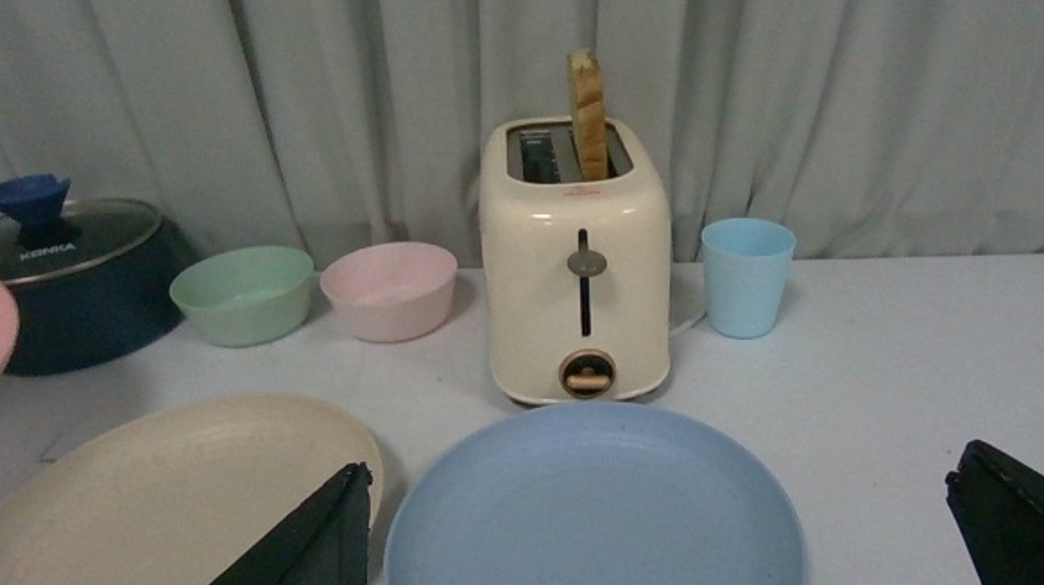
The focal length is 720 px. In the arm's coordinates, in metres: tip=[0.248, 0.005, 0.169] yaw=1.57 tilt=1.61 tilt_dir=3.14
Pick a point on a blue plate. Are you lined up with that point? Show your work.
Blue plate: at (591, 559)
Spot straight below the gripper: below the image
Offset right in the image ≈ -0.005 m
Offset up in the image ≈ 0.212 m
Image right, in the arm's axes = (cos(yaw), sin(yaw)) = (cos(1.57), sin(1.57)) = (0.001, 1.000)
Image up, in the arm's axes = (-sin(yaw), cos(yaw)) = (-1.000, 0.001)
Move = offset right × image right + offset up × image up = -0.005 × (0.001, 1.000) + 0.212 × (-1.000, 0.001) = (-0.212, -0.005) m
Target = tip + move = (0.248, 0.005) + (-0.212, -0.005) = (0.036, 0.000) m
Distance to move = √((-0.212)² + (-0.005)²) = 0.212 m
Lined up (within 0.02 m)? 0.212 ≥ 0.02, so no
